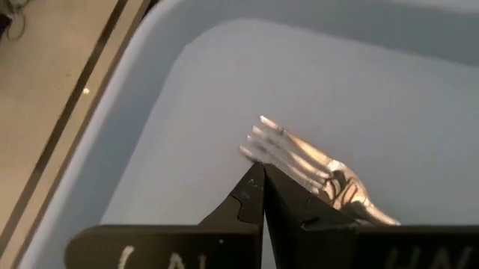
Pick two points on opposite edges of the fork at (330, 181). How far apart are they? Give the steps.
True span ≈ 8.3 cm
Edge pixels: (250, 134), (398, 222)
Span in pixels = √((398 - 250)² + (222 - 134)²) = 172 px
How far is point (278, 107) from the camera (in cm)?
13.6
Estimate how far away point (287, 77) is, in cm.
13.9
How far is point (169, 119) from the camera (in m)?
0.150
